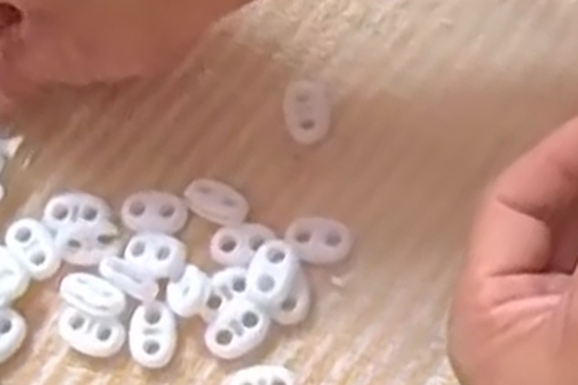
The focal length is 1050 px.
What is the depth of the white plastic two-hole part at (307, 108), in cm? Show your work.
Opposite edges: (307, 80), (307, 145)
True size ~ 2.3 cm
Size in pixels = 145 - 80 = 65 px
Distance = focal length * true size / size in pixels = 1050 * 2.3 / 65 = 37.2 cm
